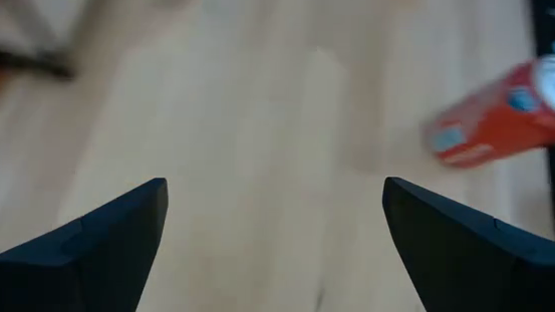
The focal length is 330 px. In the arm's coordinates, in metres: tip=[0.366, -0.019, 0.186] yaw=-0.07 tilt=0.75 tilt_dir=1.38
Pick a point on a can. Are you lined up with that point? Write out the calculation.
Can: at (501, 122)
Spot straight below the gripper: (227, 240)
Gap right in the picture ~ 0.210 m
Gap up in the picture ~ 0.083 m
Picture right, in the arm's axes = (cos(yaw), sin(yaw)) = (cos(-0.07), sin(-0.07)) = (0.998, -0.070)
Picture up, in the arm's axes = (-sin(yaw), cos(yaw)) = (0.070, 0.998)
Move = gap right * picture right + gap up * picture up = 0.210 * (0.998, -0.070) + 0.083 * (0.070, 0.998) = (0.215, 0.068) m
Goal = tip + move = (0.366, -0.019) + (0.215, 0.068) = (0.581, 0.049) m
Distance to move = sqrt(0.215**2 + 0.068**2) = 0.225 m
Lined up (within 0.02 m)? 0.225 >= 0.02, so no
